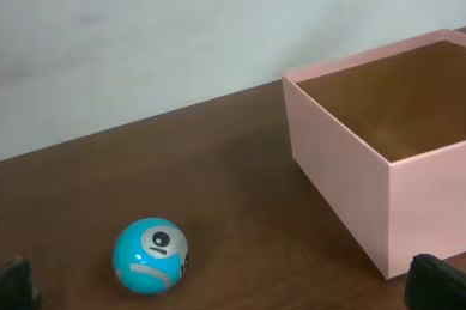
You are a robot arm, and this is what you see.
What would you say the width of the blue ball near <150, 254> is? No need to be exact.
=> 6 cm
